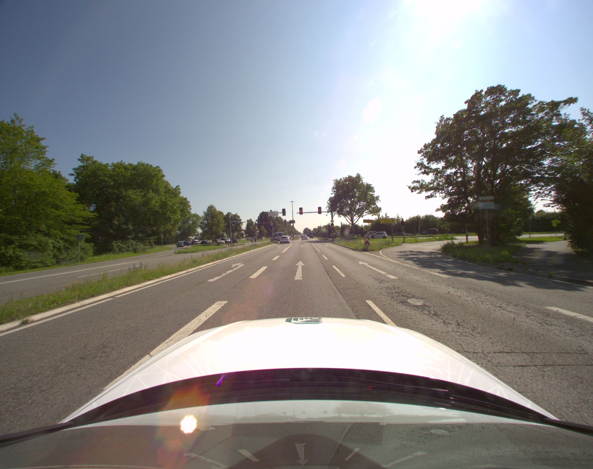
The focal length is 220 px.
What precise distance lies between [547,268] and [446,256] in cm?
584

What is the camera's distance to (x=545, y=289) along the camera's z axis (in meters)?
5.99

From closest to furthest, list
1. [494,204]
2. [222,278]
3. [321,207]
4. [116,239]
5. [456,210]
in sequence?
[222,278]
[494,204]
[456,210]
[116,239]
[321,207]

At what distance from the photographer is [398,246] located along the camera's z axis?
24271 mm

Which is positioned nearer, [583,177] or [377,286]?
[377,286]

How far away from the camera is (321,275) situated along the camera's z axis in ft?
27.9

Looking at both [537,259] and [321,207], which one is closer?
[537,259]

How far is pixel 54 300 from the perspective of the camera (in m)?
5.19

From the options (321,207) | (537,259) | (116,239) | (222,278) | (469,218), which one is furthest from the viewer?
(321,207)

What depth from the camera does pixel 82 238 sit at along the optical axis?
20.8 metres

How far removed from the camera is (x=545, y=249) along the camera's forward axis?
14.5m

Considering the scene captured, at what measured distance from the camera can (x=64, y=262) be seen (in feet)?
65.5

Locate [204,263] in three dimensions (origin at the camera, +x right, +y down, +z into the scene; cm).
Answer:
(-531, 165, 1228)

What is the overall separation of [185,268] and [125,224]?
1222 inches

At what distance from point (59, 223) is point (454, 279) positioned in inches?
1270

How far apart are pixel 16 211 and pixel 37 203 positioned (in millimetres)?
1484

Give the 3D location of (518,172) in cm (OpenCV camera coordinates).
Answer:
(1574, -430, 1601)

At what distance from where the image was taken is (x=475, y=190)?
1799 cm

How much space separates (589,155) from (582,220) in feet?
11.5

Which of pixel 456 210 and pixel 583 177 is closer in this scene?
pixel 583 177

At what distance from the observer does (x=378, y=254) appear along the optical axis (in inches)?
634

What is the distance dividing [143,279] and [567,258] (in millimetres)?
18057

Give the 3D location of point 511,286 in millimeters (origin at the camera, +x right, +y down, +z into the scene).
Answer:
(6060, 1501, 6364)
